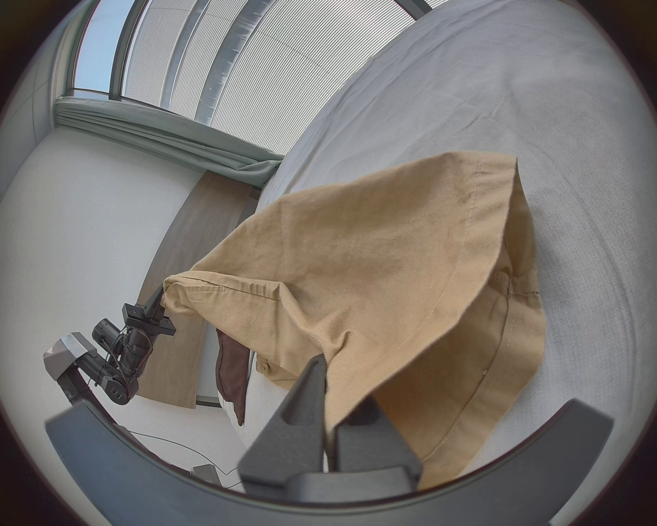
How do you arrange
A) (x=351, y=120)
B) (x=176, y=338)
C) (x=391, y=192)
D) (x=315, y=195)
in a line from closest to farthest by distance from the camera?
(x=391, y=192) < (x=315, y=195) < (x=351, y=120) < (x=176, y=338)

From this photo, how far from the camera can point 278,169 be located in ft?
3.571

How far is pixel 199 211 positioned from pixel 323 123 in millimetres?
922

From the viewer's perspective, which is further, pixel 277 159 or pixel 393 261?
pixel 277 159

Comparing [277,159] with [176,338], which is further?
[277,159]

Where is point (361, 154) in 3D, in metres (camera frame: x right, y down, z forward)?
(0.056, -0.181, 0.267)

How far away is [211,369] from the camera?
0.692 meters

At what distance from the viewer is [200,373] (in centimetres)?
65.7

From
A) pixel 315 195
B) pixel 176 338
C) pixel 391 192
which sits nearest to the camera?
pixel 391 192

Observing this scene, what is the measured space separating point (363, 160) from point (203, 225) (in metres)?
1.091

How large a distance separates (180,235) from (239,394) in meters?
0.942

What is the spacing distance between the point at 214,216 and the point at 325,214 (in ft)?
3.853

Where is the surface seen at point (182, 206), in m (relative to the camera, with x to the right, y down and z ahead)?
(-0.932, -0.362, 0.906)

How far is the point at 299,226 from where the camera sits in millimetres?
162

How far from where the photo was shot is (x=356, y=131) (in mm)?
317

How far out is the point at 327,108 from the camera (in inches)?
25.87

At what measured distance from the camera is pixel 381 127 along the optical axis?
0.798 ft

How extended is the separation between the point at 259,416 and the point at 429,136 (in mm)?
535

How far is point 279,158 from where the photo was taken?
110.9 cm

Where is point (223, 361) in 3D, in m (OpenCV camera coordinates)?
(-0.321, 0.301, 0.455)

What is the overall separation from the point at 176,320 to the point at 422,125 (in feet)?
3.634

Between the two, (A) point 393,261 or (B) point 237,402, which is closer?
(A) point 393,261

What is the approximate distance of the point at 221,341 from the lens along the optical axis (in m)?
0.488
